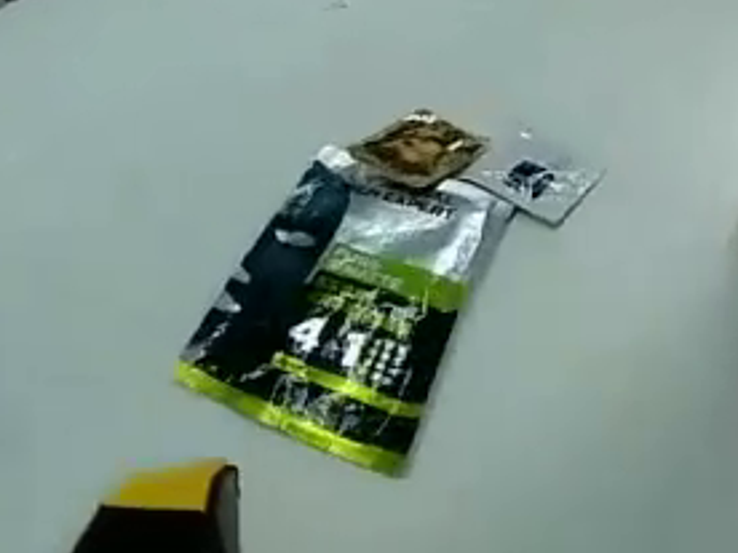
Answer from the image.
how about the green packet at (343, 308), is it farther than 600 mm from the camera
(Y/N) N
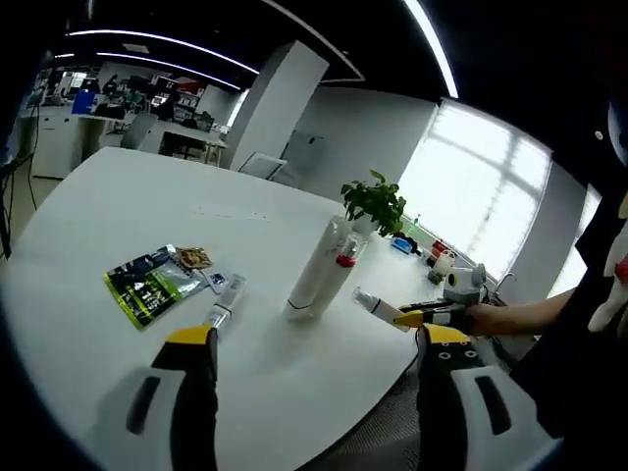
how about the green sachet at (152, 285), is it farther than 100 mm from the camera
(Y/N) Y
